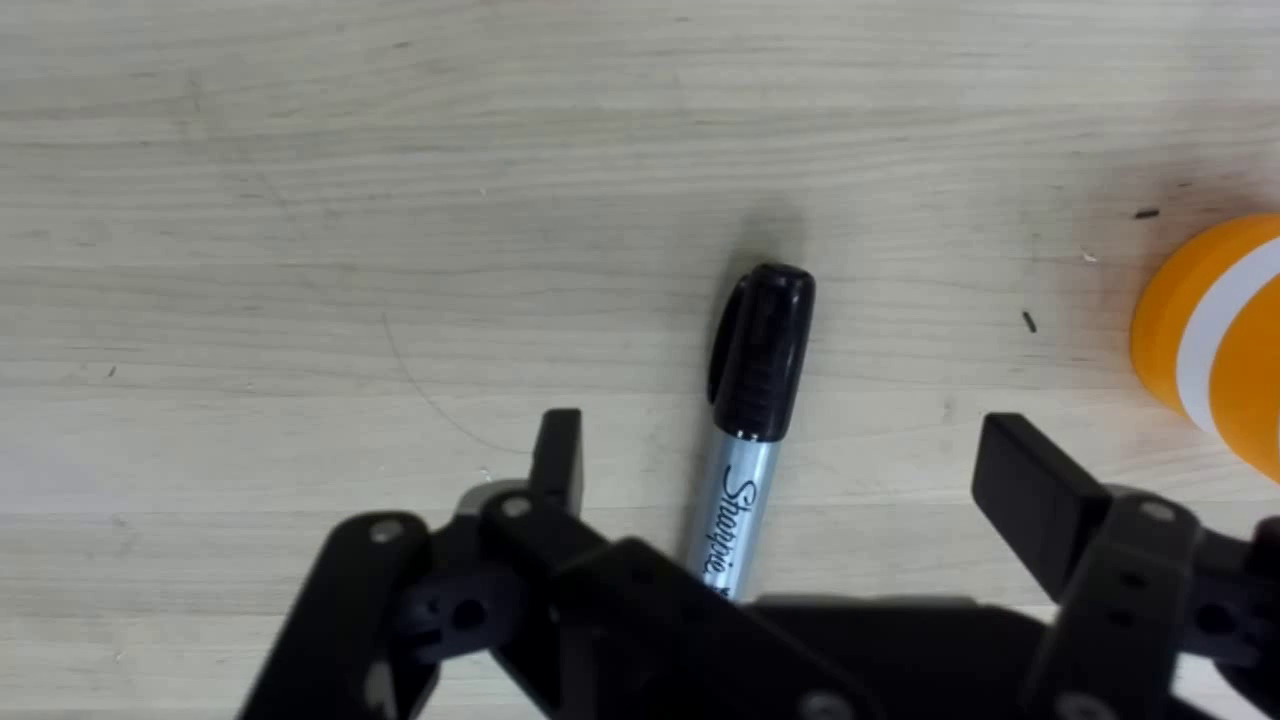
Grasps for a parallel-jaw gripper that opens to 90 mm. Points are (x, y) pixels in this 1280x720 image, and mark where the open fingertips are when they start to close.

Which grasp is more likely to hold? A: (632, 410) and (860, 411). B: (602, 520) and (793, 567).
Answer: A

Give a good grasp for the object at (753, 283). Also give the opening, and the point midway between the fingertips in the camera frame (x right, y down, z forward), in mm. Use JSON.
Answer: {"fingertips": [[667, 413], [812, 430]], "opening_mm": 46, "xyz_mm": [30, 19, 231]}

